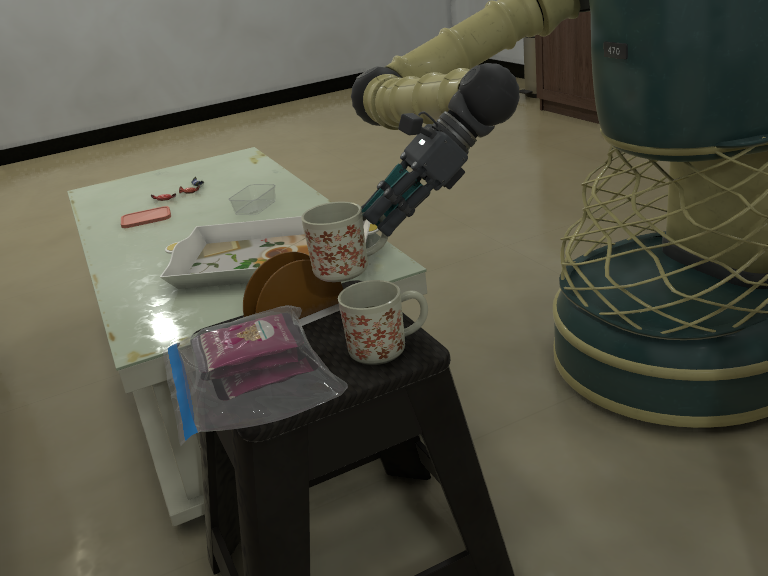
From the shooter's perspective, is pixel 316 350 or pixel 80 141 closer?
pixel 316 350

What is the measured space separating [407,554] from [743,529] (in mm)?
593

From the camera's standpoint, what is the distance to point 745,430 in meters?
1.52

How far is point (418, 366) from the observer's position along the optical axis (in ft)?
3.36

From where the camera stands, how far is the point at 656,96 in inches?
52.88

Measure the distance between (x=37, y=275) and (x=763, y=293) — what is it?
2.42m

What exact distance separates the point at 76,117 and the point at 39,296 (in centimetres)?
228.2

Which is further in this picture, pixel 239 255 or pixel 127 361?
pixel 239 255

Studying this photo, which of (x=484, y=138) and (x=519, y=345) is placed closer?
(x=519, y=345)

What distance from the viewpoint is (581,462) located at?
1.50 m

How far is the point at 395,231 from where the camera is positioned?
271.9cm

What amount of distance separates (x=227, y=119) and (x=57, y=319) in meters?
2.66

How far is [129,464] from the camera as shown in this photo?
5.479 feet

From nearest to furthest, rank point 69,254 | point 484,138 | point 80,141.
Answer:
point 69,254, point 484,138, point 80,141

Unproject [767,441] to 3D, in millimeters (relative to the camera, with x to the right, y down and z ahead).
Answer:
(773, 309, 1485)

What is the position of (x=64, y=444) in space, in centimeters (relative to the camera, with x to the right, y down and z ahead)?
(-76.7, 37.6, 177.0)

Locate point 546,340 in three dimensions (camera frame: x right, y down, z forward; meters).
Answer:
(0.424, 0.137, 1.924)

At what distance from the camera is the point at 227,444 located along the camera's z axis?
1.05 meters

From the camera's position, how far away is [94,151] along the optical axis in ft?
14.53

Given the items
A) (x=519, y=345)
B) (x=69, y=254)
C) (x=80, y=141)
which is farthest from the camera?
(x=80, y=141)

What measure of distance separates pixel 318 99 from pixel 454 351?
3.44 meters

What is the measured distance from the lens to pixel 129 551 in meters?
1.43

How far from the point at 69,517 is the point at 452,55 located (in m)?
1.23
